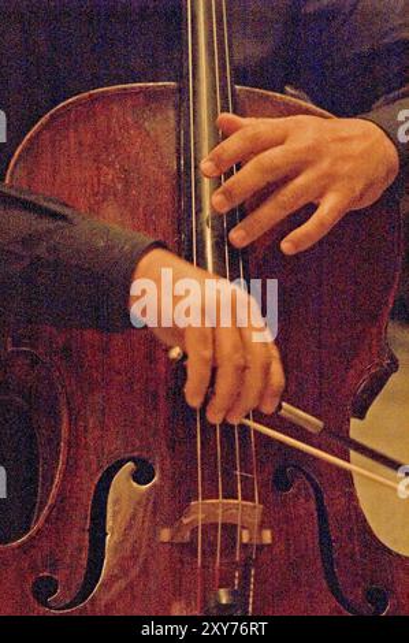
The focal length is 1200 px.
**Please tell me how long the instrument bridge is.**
8.5cm

